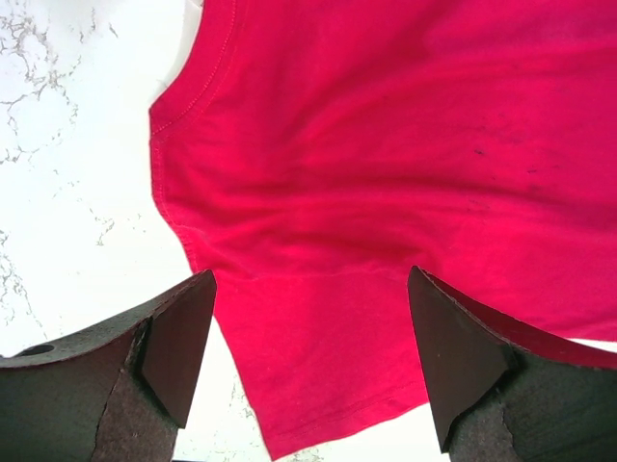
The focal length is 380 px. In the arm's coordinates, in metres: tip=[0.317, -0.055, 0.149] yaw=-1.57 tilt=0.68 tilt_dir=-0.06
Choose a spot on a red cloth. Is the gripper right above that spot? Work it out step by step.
Red cloth: pixel (343, 143)
Going straight down, the gripper lands at: (304, 222)
Error right in the image ≈ 0.028 m
Error up in the image ≈ 0.056 m
Image right, in the arm's axes = (cos(yaw), sin(yaw)) = (cos(-1.57), sin(-1.57)) = (0.001, -1.000)
Image up, in the arm's axes = (-sin(yaw), cos(yaw)) = (1.000, 0.001)
Move = error right * image right + error up * image up = 0.028 * (0.001, -1.000) + 0.056 * (1.000, 0.001) = (0.056, -0.028) m
Target = tip + move = (0.317, -0.055) + (0.056, -0.028) = (0.373, -0.083) m
Distance to move = sqrt(0.056^2 + (-0.028)^2) = 0.063 m
Lined up (within 0.02 m)? 0.063 >= 0.02, so no
